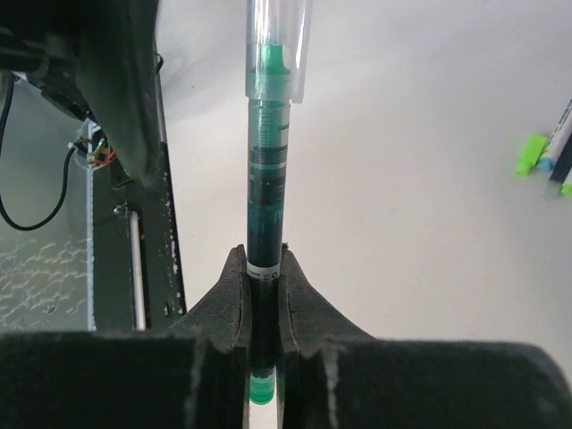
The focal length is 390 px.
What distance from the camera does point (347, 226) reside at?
1.205 feet

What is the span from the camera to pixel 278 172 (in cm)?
9.7

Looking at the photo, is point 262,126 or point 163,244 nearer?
point 262,126

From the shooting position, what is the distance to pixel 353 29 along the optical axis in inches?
17.52

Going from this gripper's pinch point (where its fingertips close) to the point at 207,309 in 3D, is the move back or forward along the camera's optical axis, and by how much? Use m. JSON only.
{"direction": "back", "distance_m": 0.062}

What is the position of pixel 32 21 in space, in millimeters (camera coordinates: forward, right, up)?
(140, -96, 73)

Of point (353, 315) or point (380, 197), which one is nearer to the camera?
point (353, 315)

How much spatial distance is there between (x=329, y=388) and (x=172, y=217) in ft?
1.439

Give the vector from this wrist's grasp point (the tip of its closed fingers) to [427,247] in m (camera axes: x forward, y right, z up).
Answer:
(0.185, 0.129, -0.011)

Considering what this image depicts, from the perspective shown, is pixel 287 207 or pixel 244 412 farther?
pixel 287 207

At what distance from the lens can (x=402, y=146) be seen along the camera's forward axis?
0.374m

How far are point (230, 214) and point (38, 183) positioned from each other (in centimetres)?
34.4

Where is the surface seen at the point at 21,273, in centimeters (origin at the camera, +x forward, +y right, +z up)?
(50.7, -36.2, -8.1)

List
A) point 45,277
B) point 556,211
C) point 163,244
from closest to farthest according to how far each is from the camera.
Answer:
point 556,211 → point 163,244 → point 45,277

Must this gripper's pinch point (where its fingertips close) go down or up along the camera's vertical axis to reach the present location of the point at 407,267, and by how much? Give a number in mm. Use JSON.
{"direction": "down", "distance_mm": 29}

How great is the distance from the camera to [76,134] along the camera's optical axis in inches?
22.27

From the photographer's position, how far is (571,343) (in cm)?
27.7

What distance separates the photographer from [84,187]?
0.518 m

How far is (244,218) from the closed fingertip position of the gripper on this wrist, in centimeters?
26.5

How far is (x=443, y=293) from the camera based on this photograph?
1.042 ft

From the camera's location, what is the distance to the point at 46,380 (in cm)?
3.1

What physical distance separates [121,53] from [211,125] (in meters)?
0.372

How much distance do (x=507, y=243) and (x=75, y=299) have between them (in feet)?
1.516

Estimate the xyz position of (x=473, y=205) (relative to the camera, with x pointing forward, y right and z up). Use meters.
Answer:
(0.332, 0.159, 0.008)

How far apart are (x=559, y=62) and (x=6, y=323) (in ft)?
2.239

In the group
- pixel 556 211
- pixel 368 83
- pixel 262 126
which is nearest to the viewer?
pixel 262 126

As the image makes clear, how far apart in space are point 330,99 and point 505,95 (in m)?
0.166
